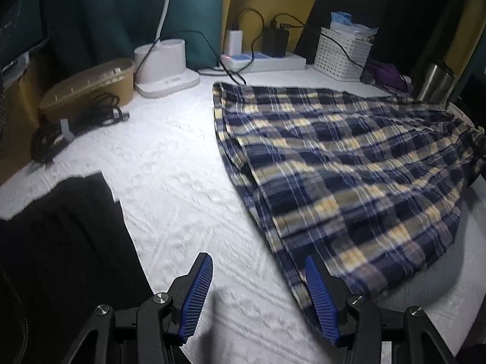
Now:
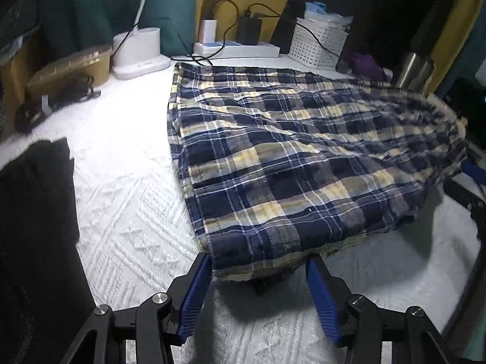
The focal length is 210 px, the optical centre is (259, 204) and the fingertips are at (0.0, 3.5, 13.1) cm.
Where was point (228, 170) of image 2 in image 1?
[312, 220]
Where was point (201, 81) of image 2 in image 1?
[244, 105]
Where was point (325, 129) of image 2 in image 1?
[374, 157]
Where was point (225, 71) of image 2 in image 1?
[266, 92]
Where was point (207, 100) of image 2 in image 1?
[262, 131]
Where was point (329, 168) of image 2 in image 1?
[394, 212]
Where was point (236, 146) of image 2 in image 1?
[316, 195]
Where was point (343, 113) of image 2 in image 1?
[387, 138]
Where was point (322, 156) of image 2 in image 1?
[387, 200]
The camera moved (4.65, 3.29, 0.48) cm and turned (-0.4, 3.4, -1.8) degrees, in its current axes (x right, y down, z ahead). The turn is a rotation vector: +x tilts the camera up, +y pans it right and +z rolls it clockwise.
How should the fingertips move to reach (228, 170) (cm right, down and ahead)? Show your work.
Same point in image 1: (312, 220)
Lens distortion: small
With the camera's turn undone = (312, 220) rotated by (0.4, -3.4, 1.8) degrees = (298, 220)
Shift in x = 298 - 228 = 70 px
Pixels from centre = 298 - 259 = 39 px
Depth = (focal length * move right - pixels from centre * move ahead) / shift = (210 * 4.65 - 39 * 0.48) / 70 = (976.5 - 18.72) / 70 = 957.78 / 70 = 13.7 cm
Right of the camera = (x - centre x) * depth / focal length = (228 - 259) * 13.7 / 210 = -2.0 cm
Down from the camera = (y - centre y) * depth / focal length = (170 - 204) * 13.7 / 210 = -2.2 cm
From the fingertips = (right, down, depth) - fingertips = (-2.0, -2.2, 13.7) - (0.0, 3.5, 13.1) = (-2.0, -5.7, 0.6) cm
Between the fingers? no
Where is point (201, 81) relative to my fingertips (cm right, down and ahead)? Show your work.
Same point in image 1: (244, 105)
Lens distortion: too large to triangulate
Depth ~ 22.9 cm
Right of the camera ~ -7.4 cm
Down from the camera ~ -15.7 cm
From the fingertips = (right, down, depth) - fingertips = (-7.4, -15.7, 22.9) - (0.0, 3.5, 13.1) = (-7.4, -19.2, 9.8) cm
Between the fingers? no
